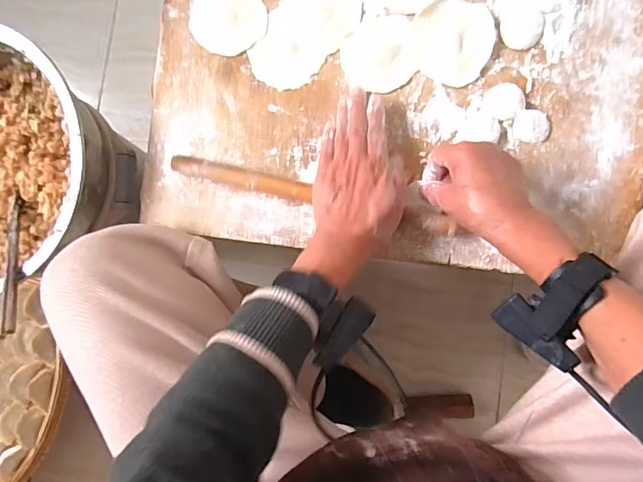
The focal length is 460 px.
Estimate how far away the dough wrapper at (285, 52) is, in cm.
50.1
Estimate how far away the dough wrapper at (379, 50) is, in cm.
48.8
